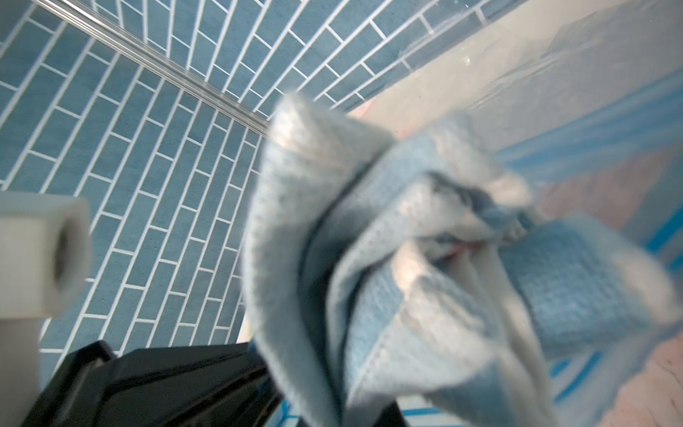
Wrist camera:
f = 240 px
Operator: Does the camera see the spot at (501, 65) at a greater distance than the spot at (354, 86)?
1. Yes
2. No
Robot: 2
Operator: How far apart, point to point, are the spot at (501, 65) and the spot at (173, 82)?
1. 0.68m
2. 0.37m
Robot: 1
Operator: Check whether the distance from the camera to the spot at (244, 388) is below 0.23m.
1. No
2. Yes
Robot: 2
